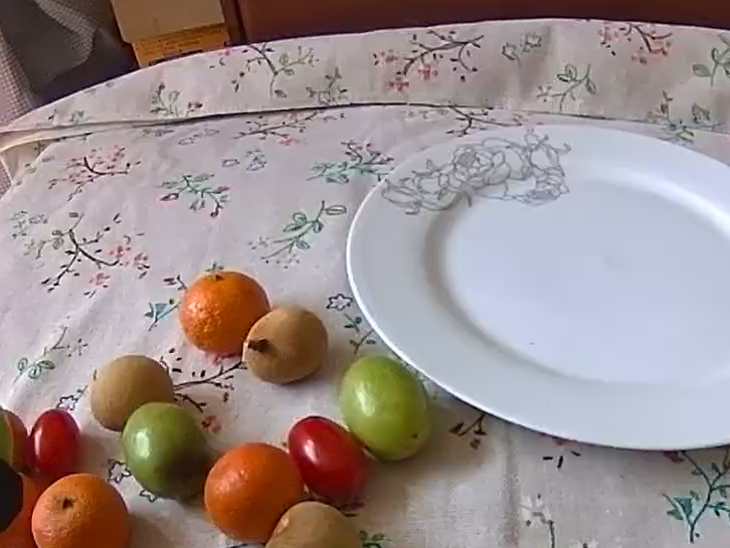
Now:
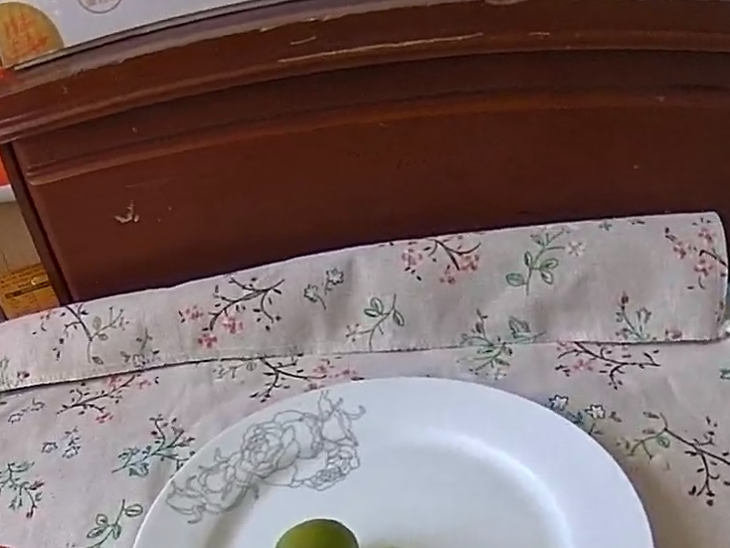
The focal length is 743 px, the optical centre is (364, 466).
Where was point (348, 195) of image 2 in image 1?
out of view
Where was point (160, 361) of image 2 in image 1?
[347, 100]
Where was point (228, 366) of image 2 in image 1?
[418, 110]
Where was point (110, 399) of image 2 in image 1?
[294, 128]
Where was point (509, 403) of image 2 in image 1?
[705, 163]
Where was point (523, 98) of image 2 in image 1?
out of view
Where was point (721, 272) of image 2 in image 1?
out of view
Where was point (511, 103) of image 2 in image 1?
out of view
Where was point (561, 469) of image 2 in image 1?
out of view
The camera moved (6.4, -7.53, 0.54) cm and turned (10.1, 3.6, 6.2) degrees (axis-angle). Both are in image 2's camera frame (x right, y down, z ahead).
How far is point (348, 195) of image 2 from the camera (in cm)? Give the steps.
In image 1: out of view, so can't triangulate
Estimated depth ≈ 39.2 cm
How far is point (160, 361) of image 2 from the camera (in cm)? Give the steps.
In image 1: (347, 100)
Lens distortion: too large to triangulate
Estimated depth ≈ 41.8 cm
